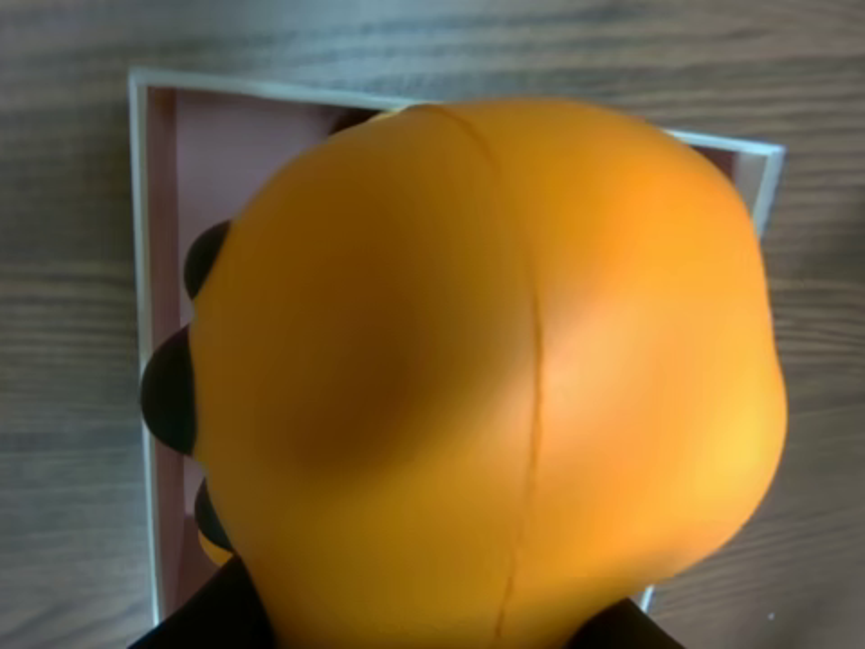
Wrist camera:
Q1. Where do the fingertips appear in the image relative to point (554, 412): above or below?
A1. The fingertips appear below point (554, 412) in the image.

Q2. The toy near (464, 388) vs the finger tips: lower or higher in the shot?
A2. The toy near (464, 388) is higher in the shot.

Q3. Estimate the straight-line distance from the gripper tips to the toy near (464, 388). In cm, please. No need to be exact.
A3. Distance is 5 centimetres.

